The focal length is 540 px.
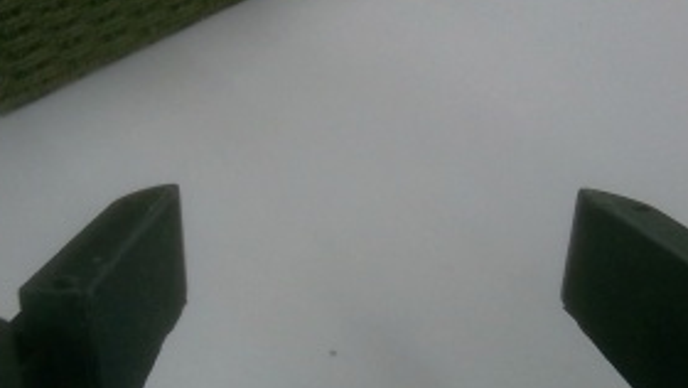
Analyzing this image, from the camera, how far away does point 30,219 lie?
26.6 cm

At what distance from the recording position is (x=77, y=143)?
302 mm

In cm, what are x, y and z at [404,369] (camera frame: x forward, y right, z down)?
(20.5, 2.3, 6.6)

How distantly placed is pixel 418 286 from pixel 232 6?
0.274 meters

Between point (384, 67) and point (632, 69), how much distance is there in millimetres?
146

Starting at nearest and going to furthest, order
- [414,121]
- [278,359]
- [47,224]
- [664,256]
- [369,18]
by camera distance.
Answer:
[664,256]
[278,359]
[47,224]
[414,121]
[369,18]

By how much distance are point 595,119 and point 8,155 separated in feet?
1.082

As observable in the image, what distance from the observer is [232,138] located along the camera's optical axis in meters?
0.298

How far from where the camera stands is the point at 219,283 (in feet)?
0.769

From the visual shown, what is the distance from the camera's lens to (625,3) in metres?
0.368

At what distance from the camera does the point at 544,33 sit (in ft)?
1.149

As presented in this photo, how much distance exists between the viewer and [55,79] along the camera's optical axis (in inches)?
13.10

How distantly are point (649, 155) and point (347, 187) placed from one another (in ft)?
0.500

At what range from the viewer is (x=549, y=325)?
0.701ft

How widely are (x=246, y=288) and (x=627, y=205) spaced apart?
173mm

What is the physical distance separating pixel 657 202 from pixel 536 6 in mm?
182

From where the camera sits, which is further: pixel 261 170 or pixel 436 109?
pixel 436 109

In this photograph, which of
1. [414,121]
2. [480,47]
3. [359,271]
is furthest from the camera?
[480,47]

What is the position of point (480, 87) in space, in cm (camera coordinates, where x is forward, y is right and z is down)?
(31.7, 8.0, -6.3)

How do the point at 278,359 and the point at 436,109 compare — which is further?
the point at 436,109

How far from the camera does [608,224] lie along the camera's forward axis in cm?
8.8

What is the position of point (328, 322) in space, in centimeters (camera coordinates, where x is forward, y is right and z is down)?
(21.9, -0.7, 5.2)

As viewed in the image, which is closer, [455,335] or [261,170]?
[455,335]
